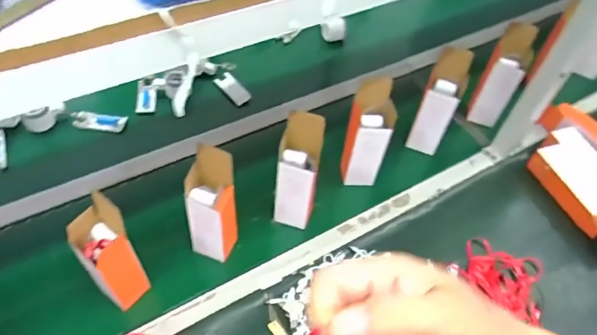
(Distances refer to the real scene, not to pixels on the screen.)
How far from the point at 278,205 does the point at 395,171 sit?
1.204 feet

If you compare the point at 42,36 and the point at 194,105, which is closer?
the point at 42,36

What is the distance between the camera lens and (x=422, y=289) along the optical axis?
0.772 feet

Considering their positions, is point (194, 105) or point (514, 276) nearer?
point (514, 276)

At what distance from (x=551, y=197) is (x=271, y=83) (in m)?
0.753

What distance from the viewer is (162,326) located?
716mm

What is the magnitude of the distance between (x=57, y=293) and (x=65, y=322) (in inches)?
1.97

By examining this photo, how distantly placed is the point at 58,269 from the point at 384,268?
0.702 metres

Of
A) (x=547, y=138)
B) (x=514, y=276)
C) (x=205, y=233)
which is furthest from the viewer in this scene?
(x=547, y=138)

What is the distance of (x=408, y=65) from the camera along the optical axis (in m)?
1.224

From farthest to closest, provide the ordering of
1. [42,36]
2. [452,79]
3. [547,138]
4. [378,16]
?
1. [378,16]
2. [547,138]
3. [452,79]
4. [42,36]

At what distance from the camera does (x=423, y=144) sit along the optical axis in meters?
0.981

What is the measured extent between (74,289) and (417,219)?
0.643m

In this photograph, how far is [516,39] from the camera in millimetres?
963

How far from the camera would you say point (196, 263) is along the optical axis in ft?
2.710

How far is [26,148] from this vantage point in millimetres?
936

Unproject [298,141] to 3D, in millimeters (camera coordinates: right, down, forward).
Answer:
(0, -44, 747)

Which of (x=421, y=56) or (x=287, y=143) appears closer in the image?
(x=287, y=143)

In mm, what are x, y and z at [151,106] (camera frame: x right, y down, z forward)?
(-339, -140, 1029)

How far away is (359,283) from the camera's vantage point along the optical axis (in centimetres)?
24.2

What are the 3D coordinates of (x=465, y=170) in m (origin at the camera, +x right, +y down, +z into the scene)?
(0.375, 0.007, 1.003)

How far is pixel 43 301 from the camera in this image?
29.33 inches

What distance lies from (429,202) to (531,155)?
286mm
